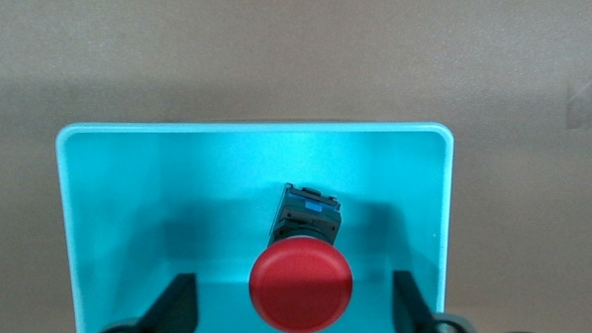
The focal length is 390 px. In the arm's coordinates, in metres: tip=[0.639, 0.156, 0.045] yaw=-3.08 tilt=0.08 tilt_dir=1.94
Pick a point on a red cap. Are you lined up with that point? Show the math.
Red cap: pixel (300, 283)
Going straight down, the gripper lands at: (295, 285)
Gap right in the image: about 0.003 m
Gap up in the image: about 0.014 m
Image right, in the arm's axes = (cos(yaw), sin(yaw)) = (cos(-3.08), sin(-3.08)) = (-0.998, -0.062)
Image up, in the arm's axes = (-sin(yaw), cos(yaw)) = (0.062, -0.998)
Move = gap right * image right + gap up * image up = 0.003 * (-0.998, -0.062) + 0.014 * (0.062, -0.998) = (-0.002, -0.014) m
Goal = tip + move = (0.639, 0.156) + (-0.002, -0.014) = (0.637, 0.142) m
Length of the move = sqrt((-0.002)^2 + (-0.014)^2) = 0.014 m
Lined up (within 0.02 m)? 0.014 < 0.02, so yes
